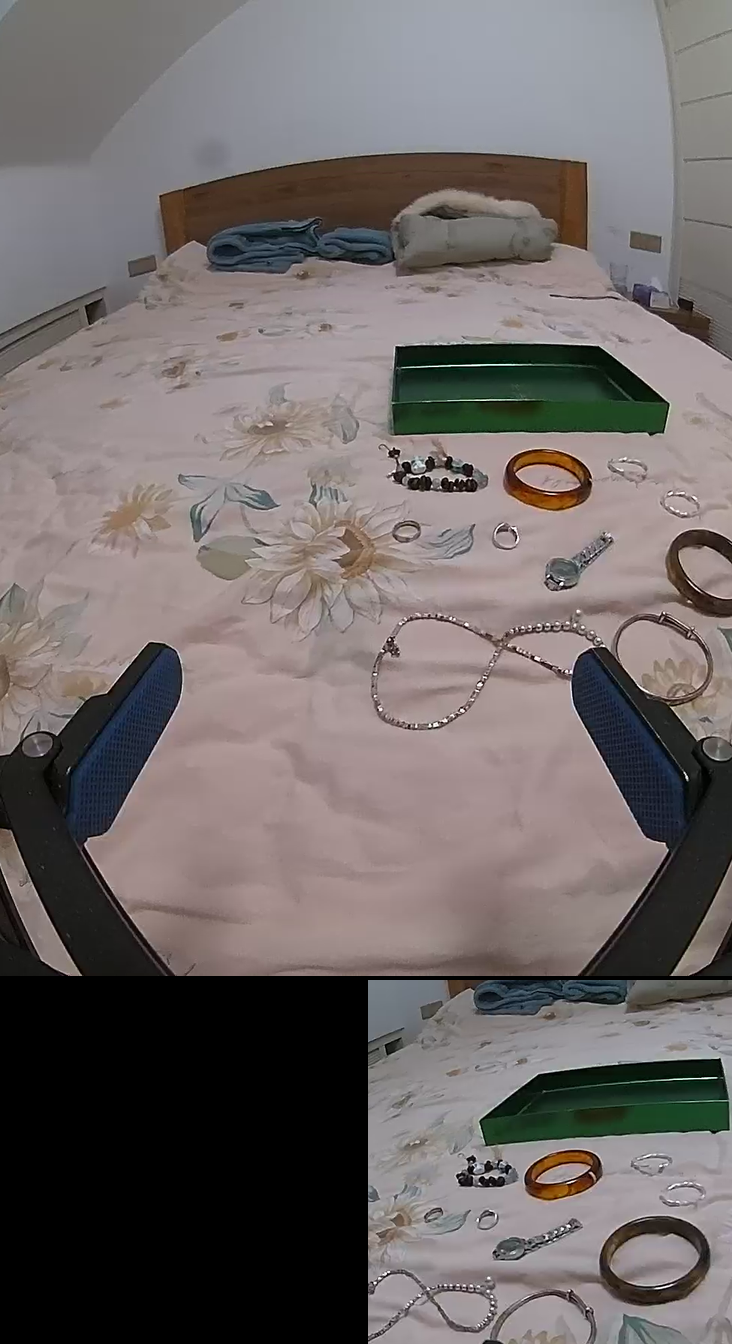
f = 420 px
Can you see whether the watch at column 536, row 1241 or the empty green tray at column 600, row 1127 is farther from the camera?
Looking at the watch at column 536, row 1241 and the empty green tray at column 600, row 1127, the one further back is the empty green tray.
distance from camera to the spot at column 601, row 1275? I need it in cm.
In camera coordinates, the spot at column 601, row 1275 has a depth of 26.8 cm.
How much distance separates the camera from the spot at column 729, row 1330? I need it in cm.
The spot at column 729, row 1330 sits 20.3 cm from the camera.
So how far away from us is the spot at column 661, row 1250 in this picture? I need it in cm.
The range from the camera to the spot at column 661, row 1250 is 27.8 cm.
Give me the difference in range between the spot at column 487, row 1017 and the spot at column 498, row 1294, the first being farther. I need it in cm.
The offset in depth of the spot at column 487, row 1017 relative to the spot at column 498, row 1294 is 148.1 cm.
